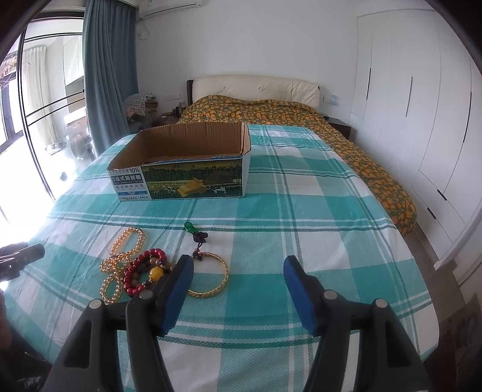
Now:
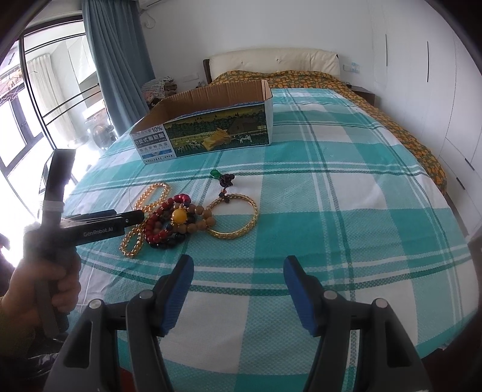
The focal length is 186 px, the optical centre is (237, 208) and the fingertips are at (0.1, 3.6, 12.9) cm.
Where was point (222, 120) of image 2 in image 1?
[199, 170]
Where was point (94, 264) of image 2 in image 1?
[74, 304]
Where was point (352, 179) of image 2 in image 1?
[319, 239]
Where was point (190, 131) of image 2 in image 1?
[167, 177]
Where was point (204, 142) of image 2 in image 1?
[180, 189]
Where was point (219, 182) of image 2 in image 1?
[193, 237]
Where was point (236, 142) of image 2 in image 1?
[210, 192]
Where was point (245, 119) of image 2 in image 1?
[221, 172]
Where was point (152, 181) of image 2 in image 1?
[128, 224]
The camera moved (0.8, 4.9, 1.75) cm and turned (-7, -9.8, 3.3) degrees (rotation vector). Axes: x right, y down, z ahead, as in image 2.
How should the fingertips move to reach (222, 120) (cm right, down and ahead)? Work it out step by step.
Match in image 1: (199, 170)
Lens distortion: too large to triangulate
Depth by eye ≈ 28.6 cm
Right of the camera ≈ -2.5 cm
Down from the camera ≈ -14.9 cm
From the fingertips = (right, down, depth) − fingertips = (-2.5, -14.9, 28.6) − (0.1, 3.6, 12.9) = (-2.6, -18.5, 15.7) cm
Between the fingers? no
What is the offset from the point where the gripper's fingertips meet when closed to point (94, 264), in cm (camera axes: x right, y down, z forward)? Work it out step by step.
Match in image 1: (74, 304)
Lens distortion: too large to triangulate
Depth by eye ≈ 20.2 cm
Right of the camera ≈ -20.9 cm
Down from the camera ≈ 8.2 cm
From the fingertips = (right, down, depth) − fingertips = (-20.9, 8.2, 20.2) − (0.1, 3.6, 12.9) = (-21.0, 4.6, 7.3) cm
Between the fingers? no
